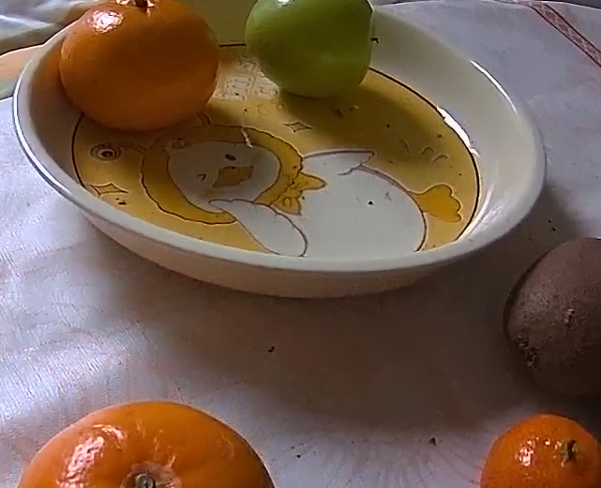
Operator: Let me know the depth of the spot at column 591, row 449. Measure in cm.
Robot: Roughly 16.6 cm.
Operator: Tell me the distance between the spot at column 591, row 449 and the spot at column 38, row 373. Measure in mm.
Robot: Roughly 157 mm.
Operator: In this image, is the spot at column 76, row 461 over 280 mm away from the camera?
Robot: No.
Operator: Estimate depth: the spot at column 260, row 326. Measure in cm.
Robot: Roughly 21.8 cm.
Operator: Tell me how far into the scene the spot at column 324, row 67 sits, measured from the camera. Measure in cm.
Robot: Roughly 28.6 cm.
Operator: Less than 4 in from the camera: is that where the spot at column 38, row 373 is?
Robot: No.
